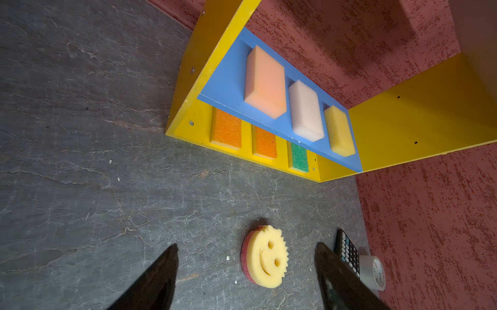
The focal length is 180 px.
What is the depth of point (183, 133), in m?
0.350
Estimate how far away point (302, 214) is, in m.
0.509
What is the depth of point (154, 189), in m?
0.300
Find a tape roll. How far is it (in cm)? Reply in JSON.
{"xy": [373, 279], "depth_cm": 55.0}
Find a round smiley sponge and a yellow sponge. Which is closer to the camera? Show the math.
Round smiley sponge: at (264, 254), depth ≈ 35.1 cm
Yellow sponge: at (337, 121), depth ≈ 42.9 cm
Compare the depths: 35.1 < 42.9
Answer: round smiley sponge
